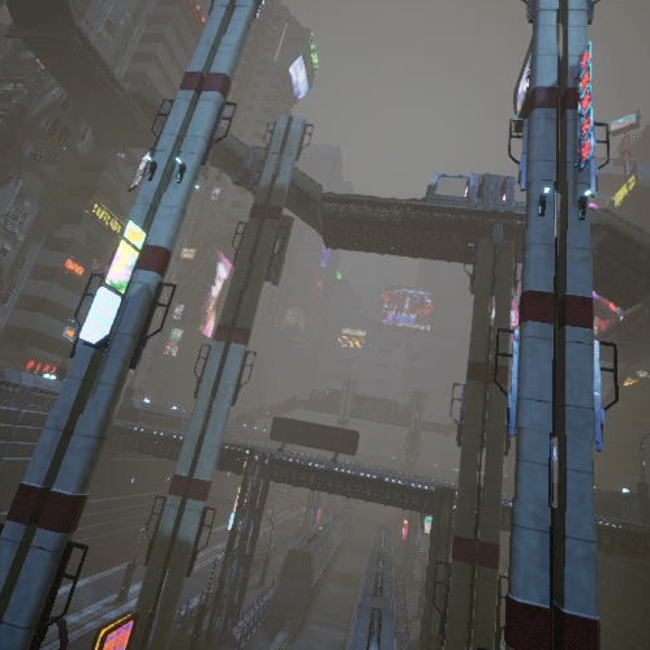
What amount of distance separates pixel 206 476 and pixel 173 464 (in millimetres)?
24446

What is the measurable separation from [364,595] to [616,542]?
17.9 meters

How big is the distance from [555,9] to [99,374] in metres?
23.9

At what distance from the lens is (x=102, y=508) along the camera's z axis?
35.5 metres

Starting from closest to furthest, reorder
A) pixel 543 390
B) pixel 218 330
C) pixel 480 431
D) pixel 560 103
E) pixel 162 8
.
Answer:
1. pixel 543 390
2. pixel 560 103
3. pixel 480 431
4. pixel 218 330
5. pixel 162 8

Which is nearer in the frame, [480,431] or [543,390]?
[543,390]

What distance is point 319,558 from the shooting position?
40035mm

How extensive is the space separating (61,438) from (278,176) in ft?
71.4

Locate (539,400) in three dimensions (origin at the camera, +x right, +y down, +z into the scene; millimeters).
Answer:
(6587, 2277, 12629)

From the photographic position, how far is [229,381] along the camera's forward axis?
25607mm

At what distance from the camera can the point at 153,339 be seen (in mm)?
60170

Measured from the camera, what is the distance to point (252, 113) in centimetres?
7754

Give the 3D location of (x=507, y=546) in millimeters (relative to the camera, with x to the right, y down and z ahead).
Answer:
(24349, 29283, 56037)

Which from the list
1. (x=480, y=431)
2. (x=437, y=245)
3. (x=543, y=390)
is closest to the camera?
(x=543, y=390)

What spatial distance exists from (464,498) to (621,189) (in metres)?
58.0

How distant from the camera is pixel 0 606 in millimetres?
13406

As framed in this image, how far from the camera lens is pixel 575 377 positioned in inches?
499

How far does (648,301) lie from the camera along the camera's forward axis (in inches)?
1118

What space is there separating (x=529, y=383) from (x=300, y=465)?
2105 cm

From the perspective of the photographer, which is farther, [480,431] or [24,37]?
[24,37]

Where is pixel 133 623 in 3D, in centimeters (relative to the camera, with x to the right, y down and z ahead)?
(-830, 1292, 1912)

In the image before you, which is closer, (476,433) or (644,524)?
(476,433)

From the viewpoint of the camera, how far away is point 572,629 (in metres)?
10.9
